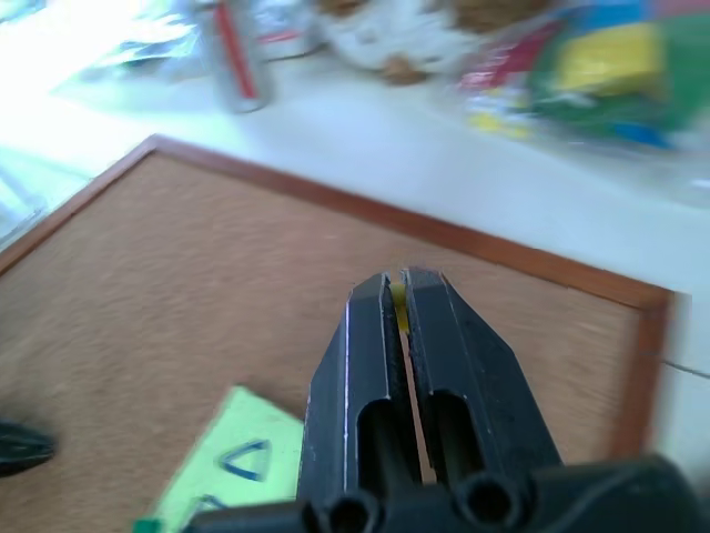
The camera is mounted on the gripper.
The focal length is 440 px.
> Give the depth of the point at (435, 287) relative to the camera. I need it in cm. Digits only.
8.5
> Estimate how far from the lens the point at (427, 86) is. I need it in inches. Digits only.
14.3
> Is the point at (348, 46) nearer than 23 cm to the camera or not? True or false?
false
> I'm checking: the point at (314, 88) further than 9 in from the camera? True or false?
true
